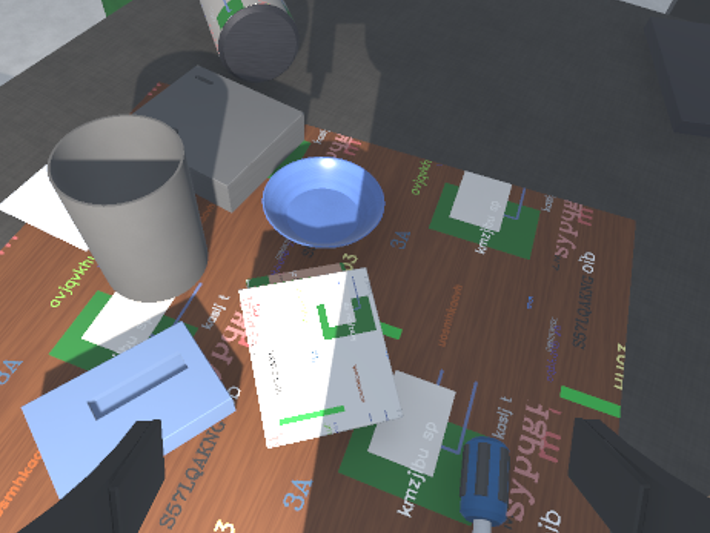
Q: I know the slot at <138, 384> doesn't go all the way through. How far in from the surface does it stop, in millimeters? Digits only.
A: 5
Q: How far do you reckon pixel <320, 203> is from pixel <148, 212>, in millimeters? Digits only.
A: 153
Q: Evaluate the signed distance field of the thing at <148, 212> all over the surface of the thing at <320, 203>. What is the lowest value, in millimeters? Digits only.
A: 45
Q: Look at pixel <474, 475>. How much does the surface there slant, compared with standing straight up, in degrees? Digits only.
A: 39
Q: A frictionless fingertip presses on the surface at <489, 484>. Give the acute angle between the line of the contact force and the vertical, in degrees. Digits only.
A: 6
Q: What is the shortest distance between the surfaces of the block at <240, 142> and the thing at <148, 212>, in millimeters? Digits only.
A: 29
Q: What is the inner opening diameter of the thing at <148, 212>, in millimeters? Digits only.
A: 73
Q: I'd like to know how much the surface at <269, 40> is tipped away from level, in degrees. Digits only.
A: 90
